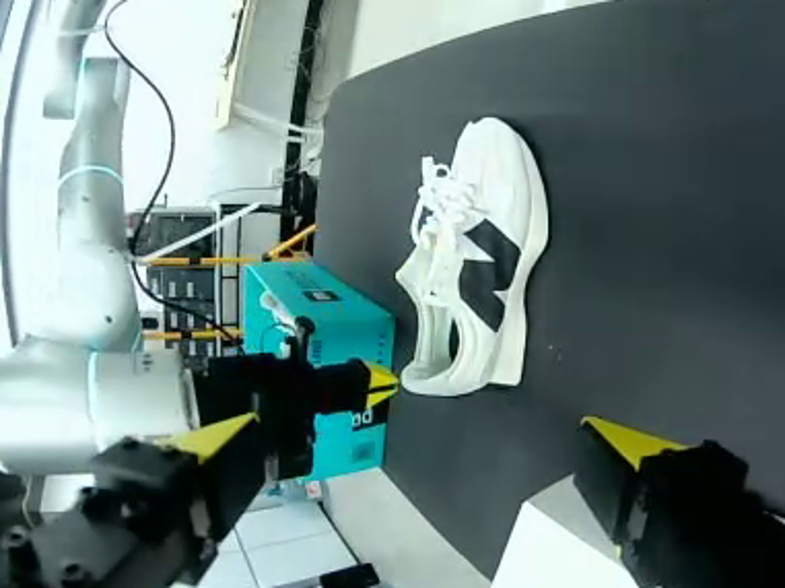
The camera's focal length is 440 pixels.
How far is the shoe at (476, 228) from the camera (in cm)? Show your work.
True span ≈ 28.0 cm
Endpoints: (445, 394), (497, 121)
Span in the image = √((497 - 445)² + (394 - 121)²) = 278 px
Depth = focal length × true span / span in the image = 440 × 28.0 / 278 = 44.3 cm
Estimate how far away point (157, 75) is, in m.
2.577
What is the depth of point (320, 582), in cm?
238.0
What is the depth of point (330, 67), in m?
2.925
